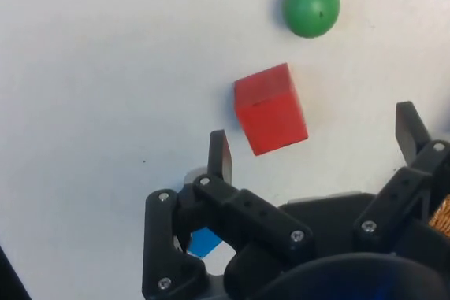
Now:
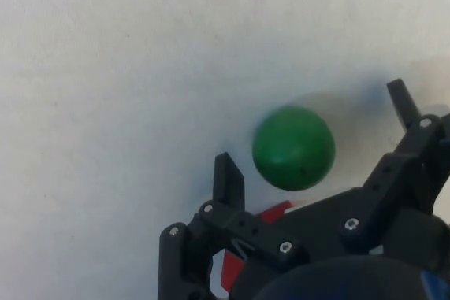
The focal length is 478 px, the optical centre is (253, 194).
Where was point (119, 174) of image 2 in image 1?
[166, 13]
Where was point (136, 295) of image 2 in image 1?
[139, 139]
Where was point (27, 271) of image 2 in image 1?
[52, 97]
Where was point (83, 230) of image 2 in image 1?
[117, 62]
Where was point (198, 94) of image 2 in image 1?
out of view
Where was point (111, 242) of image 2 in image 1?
[137, 79]
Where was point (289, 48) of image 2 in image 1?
out of view
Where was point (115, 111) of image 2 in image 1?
out of view
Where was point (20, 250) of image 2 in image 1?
[54, 74]
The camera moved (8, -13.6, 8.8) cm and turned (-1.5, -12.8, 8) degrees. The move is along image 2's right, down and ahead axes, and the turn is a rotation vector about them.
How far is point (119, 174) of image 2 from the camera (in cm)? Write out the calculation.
In image 1: (166, 13)
Lens distortion: small
With the camera's turn undone = (166, 13) rotated by (1.5, 12.8, -8) degrees = (248, 9)
Disparity in y = 9 - 174 = -165 px
Pixels from centre = 9 - 194 = -185 px
Depth = (focal length * move down - pixels from centre * move ahead) / disparity = (478 * (-13.6) - (-185) * 8.8) / (-165) = (-6500.8 - (-1628)) / (-165) = -4872.8 / (-165) = 29.5 cm
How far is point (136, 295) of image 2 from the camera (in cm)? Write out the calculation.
In image 1: (139, 139)
Lens distortion: small
With the camera's turn undone = (139, 139) rotated by (1.5, 12.8, -8) degrees = (240, 137)
Disparity in y = 137 - 295 = -158 px
Pixels from centre = 137 - 194 = -57 px
Depth = (focal length * move down - pixels from centre * move ahead) / disparity = (478 * (-13.6) - (-57) * 8.8) / (-158) = (-6500.8 - (-501.6)) / (-158) = -5999.2 / (-158) = 38.0 cm
